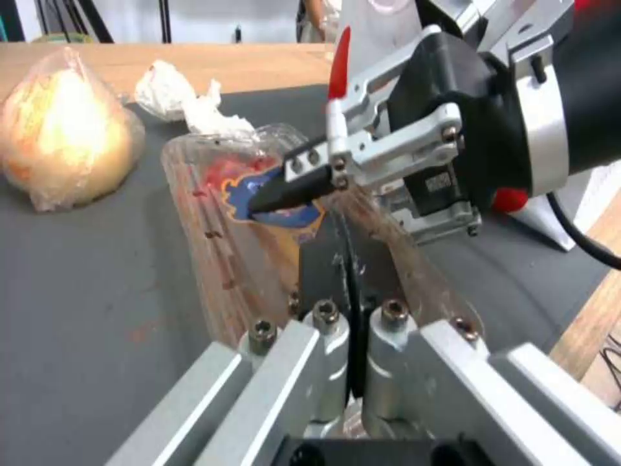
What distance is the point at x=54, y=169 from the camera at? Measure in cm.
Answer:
I'd say 19.1 centimetres.
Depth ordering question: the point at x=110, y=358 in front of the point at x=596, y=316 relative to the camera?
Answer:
yep
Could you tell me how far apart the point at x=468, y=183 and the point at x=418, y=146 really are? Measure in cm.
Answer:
About 4.0 centimetres, straight-line.
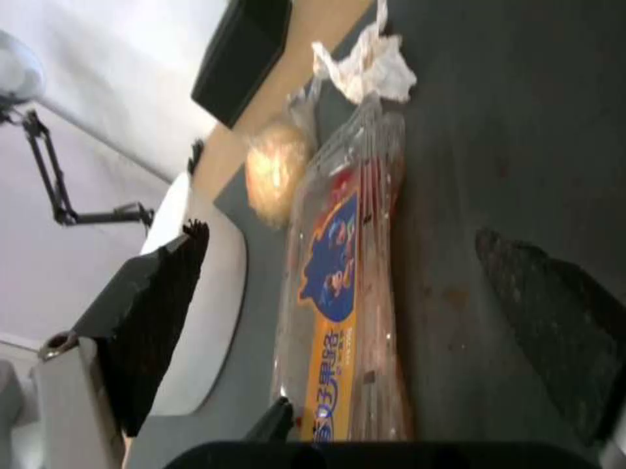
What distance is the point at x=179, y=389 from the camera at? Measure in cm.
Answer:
I'd say 31.3 centimetres.
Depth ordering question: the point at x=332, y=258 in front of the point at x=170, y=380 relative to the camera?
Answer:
yep
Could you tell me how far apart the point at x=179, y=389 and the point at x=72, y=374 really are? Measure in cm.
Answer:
About 28.1 centimetres, straight-line.
